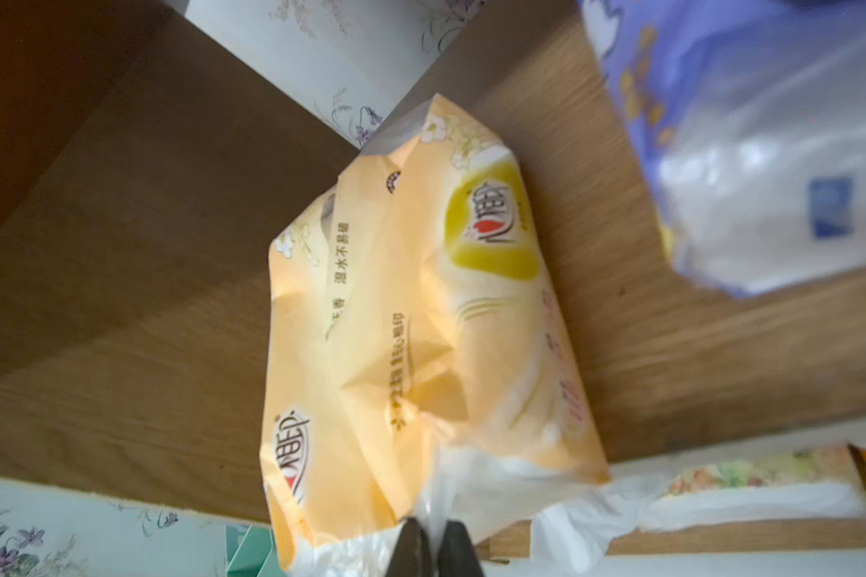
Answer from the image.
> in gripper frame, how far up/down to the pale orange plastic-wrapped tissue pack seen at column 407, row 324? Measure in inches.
1.5 in up.
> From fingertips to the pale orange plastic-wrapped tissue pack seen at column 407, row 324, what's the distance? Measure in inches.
About 1.9 in.
